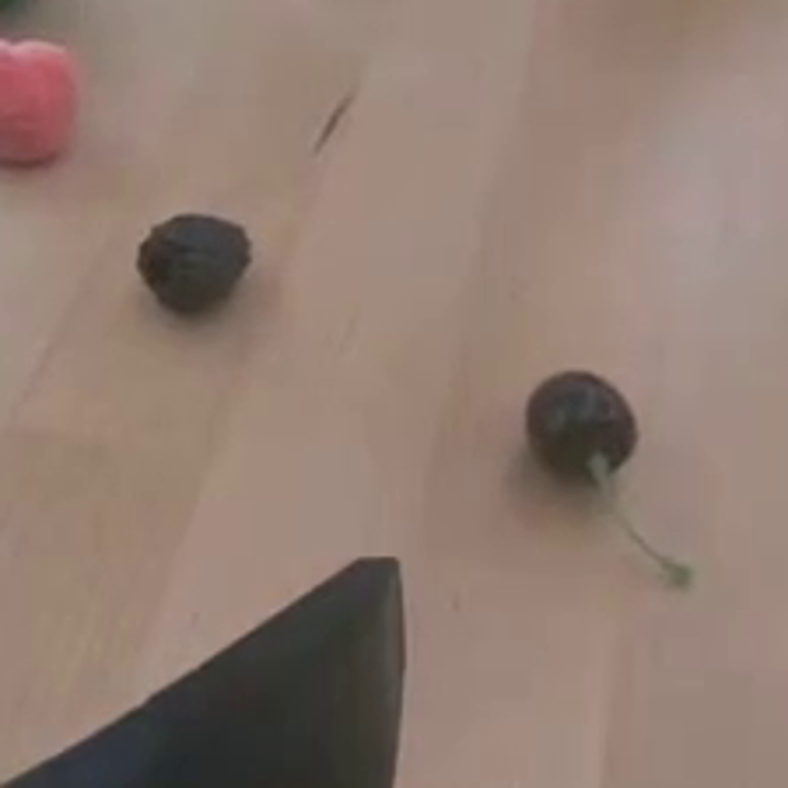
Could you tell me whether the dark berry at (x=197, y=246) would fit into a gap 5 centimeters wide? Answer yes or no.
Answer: Yes
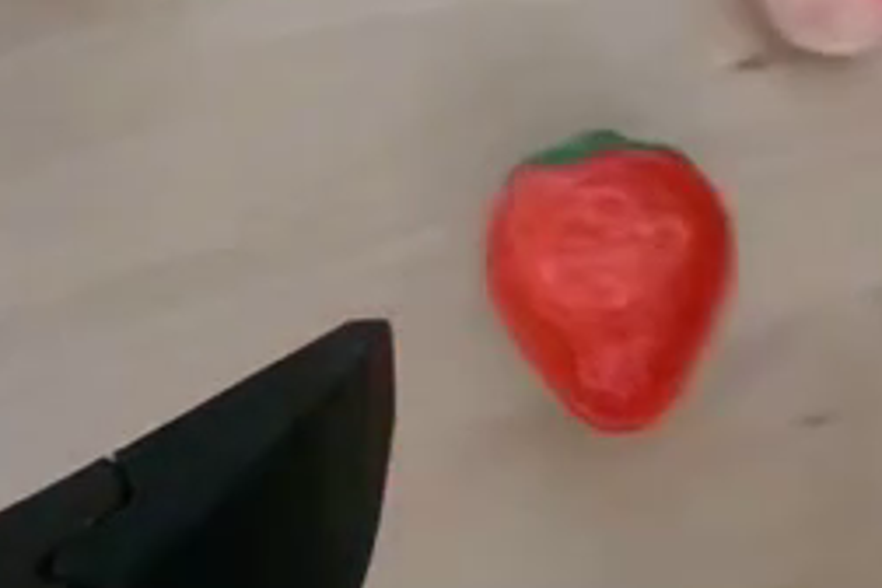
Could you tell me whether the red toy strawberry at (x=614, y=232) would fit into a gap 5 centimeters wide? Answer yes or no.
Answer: Yes
